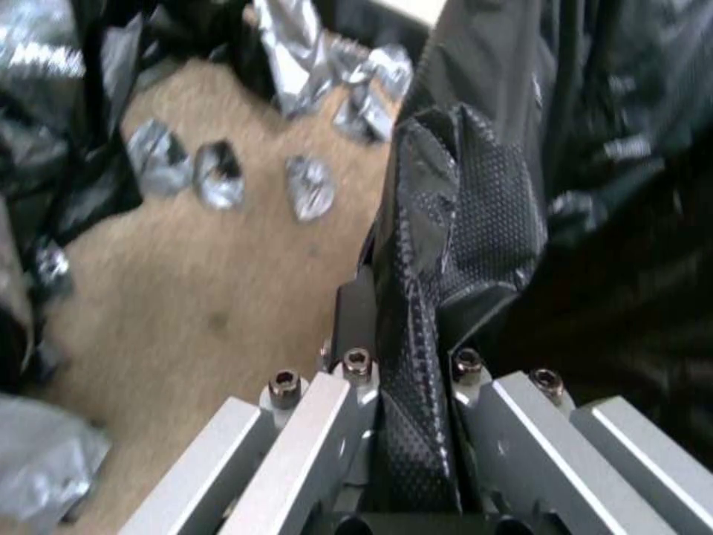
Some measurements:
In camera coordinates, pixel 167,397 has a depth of 0.298 m.
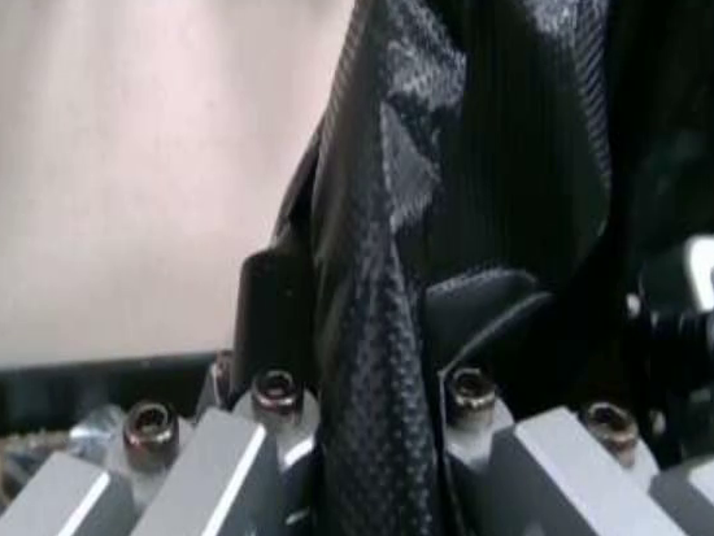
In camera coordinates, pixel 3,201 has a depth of 0.426 m.
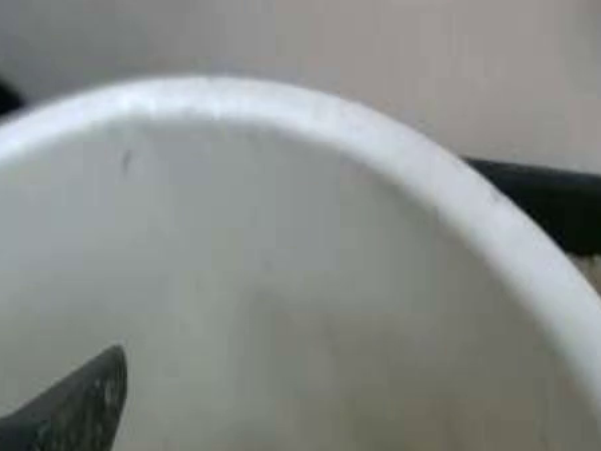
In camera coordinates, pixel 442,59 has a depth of 0.397 m.
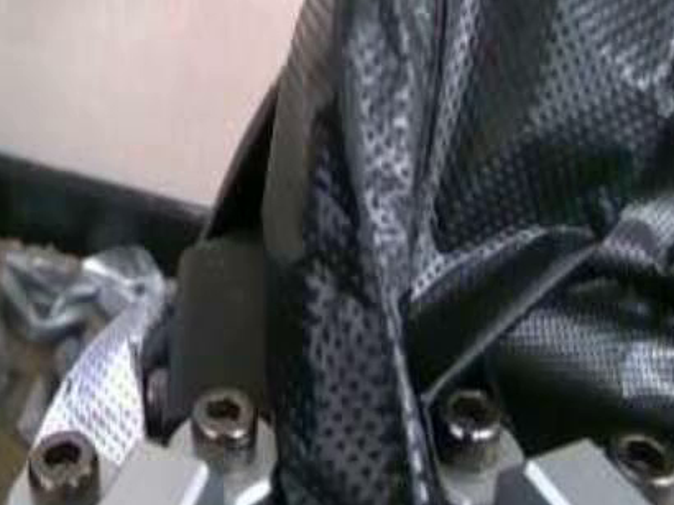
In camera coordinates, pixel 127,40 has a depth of 0.431 m.
